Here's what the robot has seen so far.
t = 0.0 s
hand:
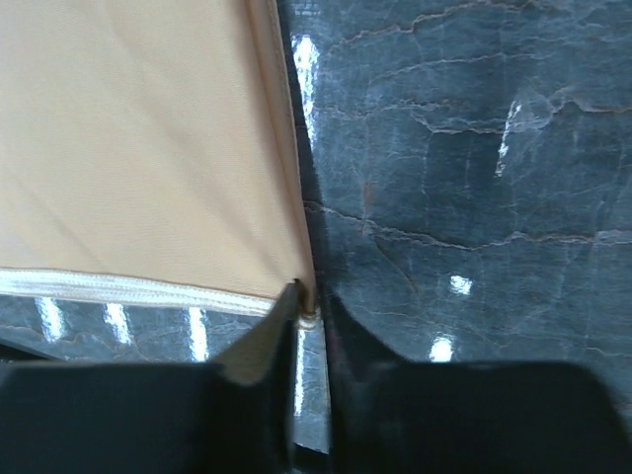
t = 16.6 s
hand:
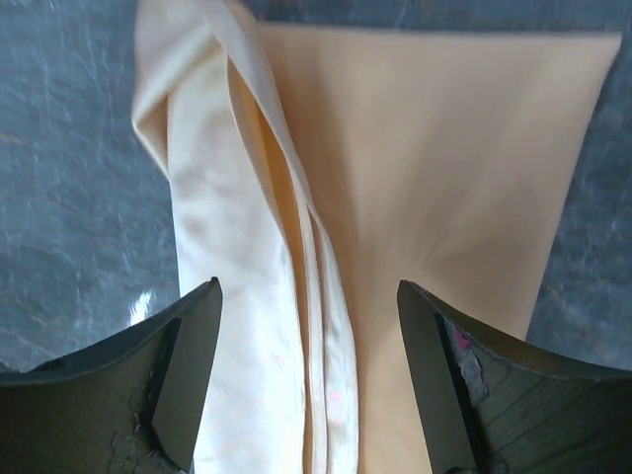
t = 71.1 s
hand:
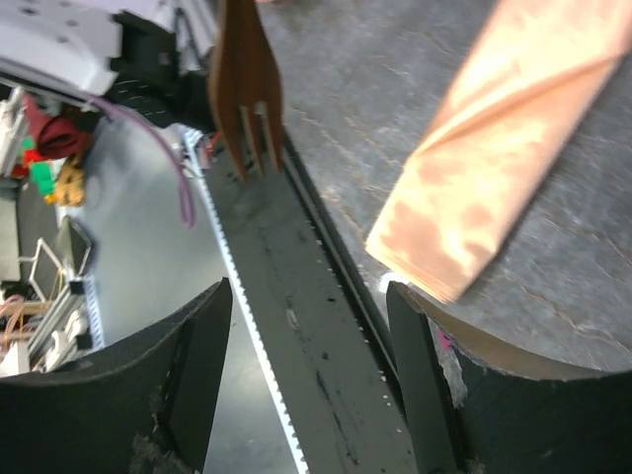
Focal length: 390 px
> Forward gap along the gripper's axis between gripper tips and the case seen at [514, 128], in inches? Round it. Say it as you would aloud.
five inches
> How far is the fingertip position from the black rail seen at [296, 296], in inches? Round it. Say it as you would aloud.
nine inches
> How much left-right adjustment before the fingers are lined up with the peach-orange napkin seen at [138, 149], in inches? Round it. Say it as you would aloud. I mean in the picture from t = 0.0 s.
three inches to the left
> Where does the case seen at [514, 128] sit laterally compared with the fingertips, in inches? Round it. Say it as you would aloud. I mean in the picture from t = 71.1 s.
five inches to the right
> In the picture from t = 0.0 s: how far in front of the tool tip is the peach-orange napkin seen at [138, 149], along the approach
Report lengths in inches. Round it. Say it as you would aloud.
two inches
